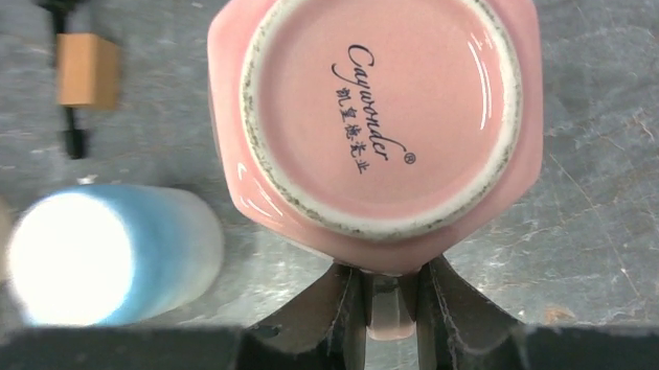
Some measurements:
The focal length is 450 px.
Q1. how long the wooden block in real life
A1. Best guess, 5.2 cm.

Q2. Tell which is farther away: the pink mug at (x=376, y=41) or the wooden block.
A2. Probably the wooden block.

